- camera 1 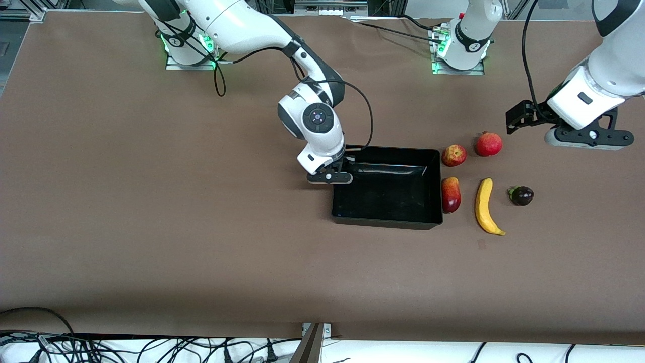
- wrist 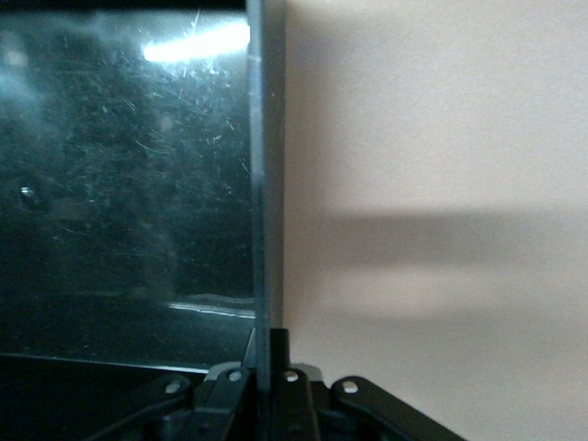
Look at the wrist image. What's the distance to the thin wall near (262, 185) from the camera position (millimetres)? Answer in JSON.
{"result_mm": 98}

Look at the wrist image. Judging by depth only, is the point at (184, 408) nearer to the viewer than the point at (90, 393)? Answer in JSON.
{"result": true}

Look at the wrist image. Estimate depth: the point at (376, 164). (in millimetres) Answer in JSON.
{"result_mm": 199}

